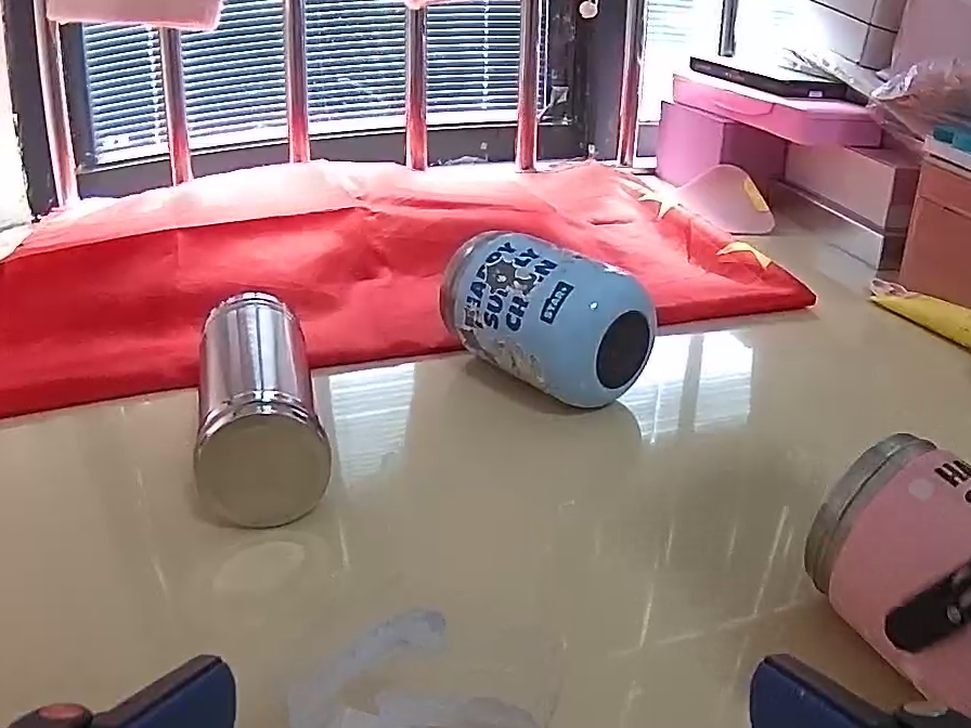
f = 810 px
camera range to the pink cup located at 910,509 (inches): 10.5
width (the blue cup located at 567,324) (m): 0.079
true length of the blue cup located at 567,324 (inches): 5.2
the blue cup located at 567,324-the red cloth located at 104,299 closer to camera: blue cup
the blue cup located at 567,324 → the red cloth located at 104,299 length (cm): 36.2
